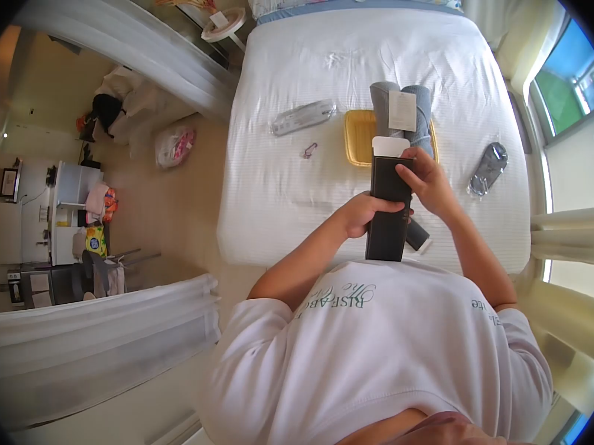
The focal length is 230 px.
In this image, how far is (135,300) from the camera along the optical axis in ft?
2.821

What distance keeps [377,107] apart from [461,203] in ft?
1.509

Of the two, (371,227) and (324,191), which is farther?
(324,191)

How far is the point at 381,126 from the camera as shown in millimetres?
708

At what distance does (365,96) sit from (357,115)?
0.126 metres

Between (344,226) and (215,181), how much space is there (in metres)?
1.647

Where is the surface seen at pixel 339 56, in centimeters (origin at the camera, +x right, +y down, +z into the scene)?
(20.7, -79.7, 87.1)

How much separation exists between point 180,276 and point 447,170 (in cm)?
213.6

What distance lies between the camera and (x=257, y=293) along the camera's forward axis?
0.391 m

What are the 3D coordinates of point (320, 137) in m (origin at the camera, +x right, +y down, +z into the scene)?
(0.098, -0.350, 0.886)

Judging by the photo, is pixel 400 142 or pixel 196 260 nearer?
pixel 400 142

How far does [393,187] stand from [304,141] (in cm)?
63.1

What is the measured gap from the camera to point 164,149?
5.561 ft

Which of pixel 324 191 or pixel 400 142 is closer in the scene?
pixel 400 142

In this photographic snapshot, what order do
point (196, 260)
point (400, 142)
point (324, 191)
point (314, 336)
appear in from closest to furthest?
point (314, 336)
point (400, 142)
point (324, 191)
point (196, 260)

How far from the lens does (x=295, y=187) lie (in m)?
0.904

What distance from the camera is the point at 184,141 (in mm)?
1786

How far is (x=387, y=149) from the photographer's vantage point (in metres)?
0.350

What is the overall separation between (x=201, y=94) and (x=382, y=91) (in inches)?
43.72

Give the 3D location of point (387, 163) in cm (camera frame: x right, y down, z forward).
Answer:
(15.0, -10.0, 35.2)

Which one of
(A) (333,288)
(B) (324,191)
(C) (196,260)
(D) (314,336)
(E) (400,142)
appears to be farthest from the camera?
(C) (196,260)

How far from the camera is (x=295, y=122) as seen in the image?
2.987 ft

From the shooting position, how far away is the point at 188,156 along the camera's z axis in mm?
1812
